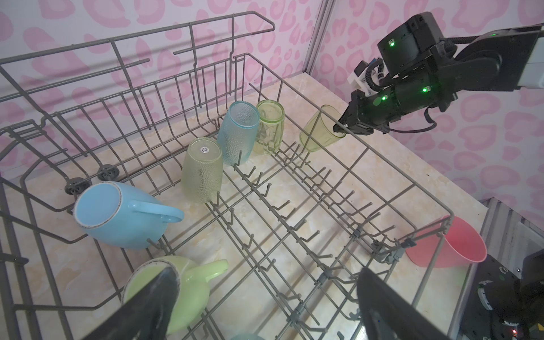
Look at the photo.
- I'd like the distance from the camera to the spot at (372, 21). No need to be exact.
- 59 centimetres
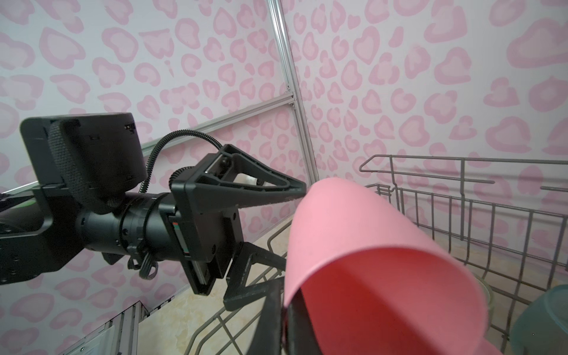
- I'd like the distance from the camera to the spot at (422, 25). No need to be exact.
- 40 centimetres
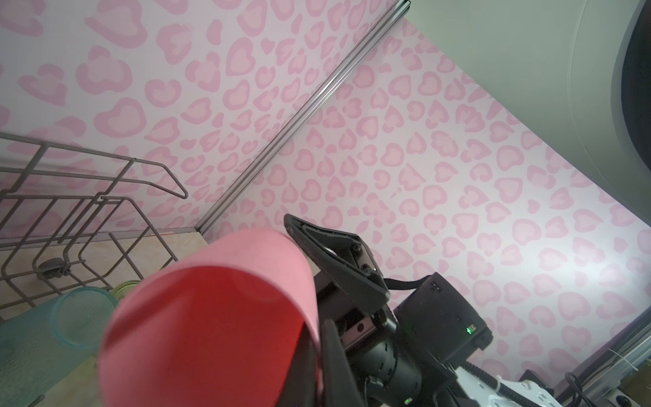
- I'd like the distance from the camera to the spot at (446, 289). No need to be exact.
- 20 centimetres
